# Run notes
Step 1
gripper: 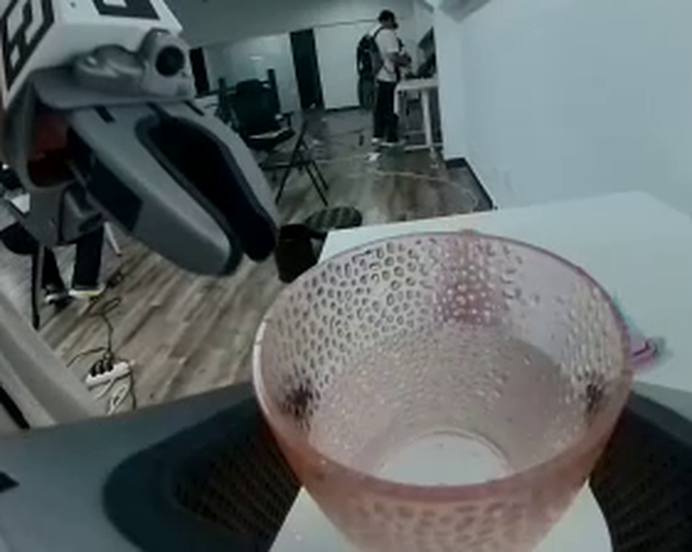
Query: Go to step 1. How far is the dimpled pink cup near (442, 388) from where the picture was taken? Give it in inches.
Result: 4.4 in.
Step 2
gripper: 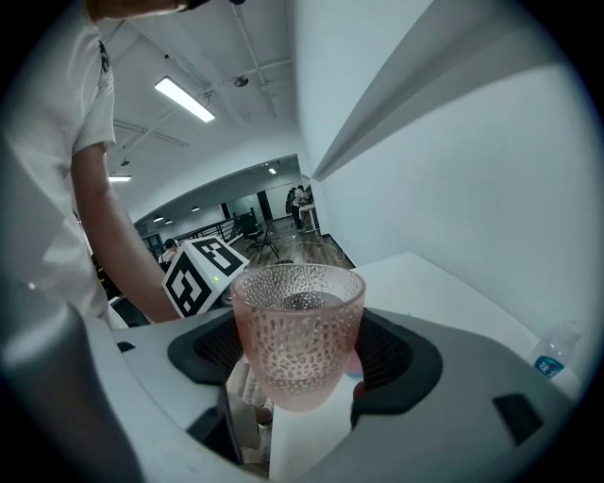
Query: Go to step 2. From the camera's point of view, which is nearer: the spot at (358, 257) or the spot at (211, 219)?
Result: The spot at (358, 257).
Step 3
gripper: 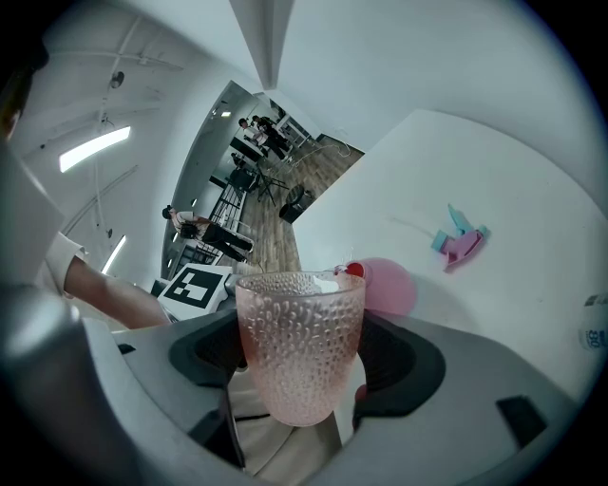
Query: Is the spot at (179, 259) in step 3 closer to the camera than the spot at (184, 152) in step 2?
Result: Nope.
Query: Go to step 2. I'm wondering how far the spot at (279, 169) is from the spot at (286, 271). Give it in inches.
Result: 195.8 in.
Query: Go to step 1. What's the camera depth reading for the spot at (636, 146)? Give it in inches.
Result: 24.0 in.
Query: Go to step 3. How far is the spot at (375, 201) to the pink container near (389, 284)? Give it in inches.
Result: 9.6 in.
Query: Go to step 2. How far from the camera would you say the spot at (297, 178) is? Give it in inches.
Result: 181.9 in.
